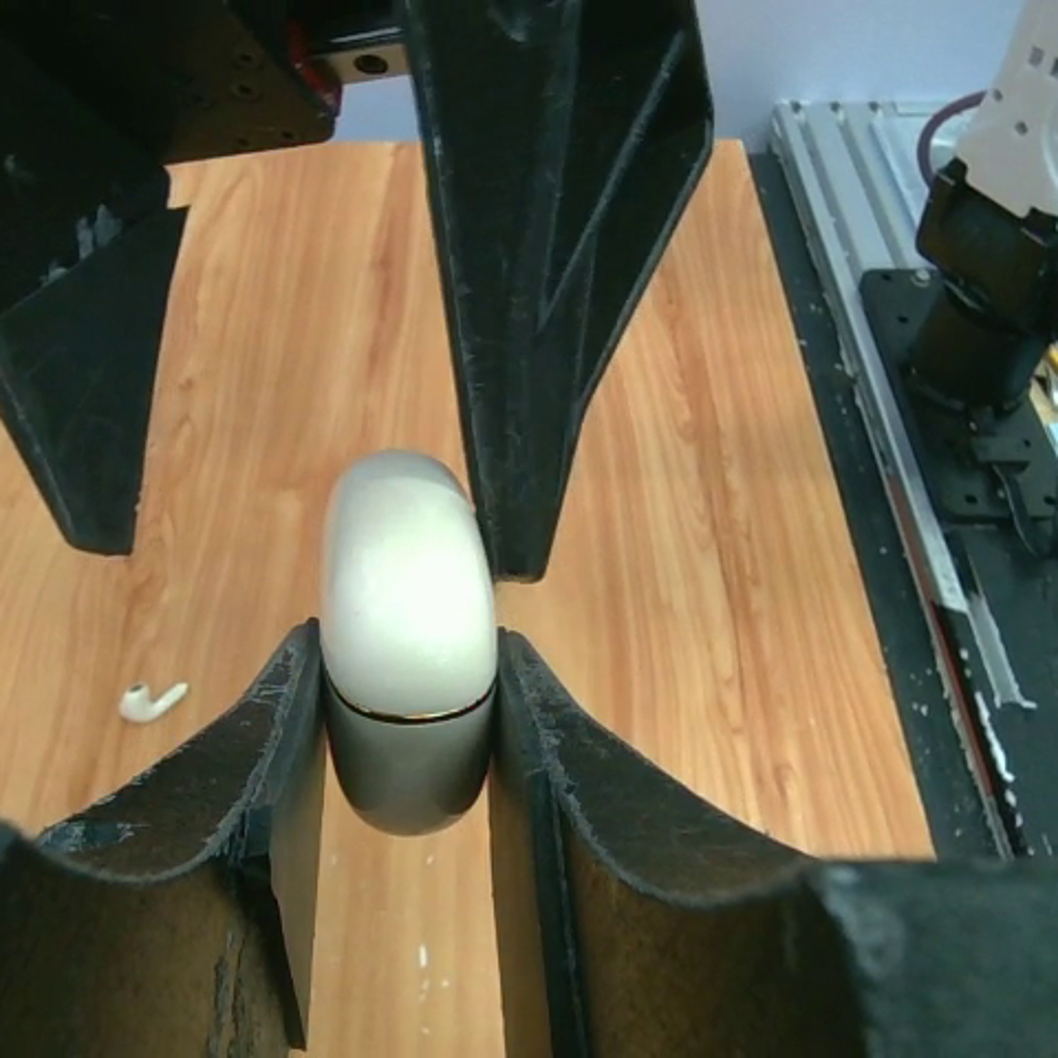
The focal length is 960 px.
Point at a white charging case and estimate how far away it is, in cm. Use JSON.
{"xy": [408, 640], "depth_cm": 11.2}
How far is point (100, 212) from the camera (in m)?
0.169
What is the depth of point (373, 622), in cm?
11.3
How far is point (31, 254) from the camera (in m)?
0.154
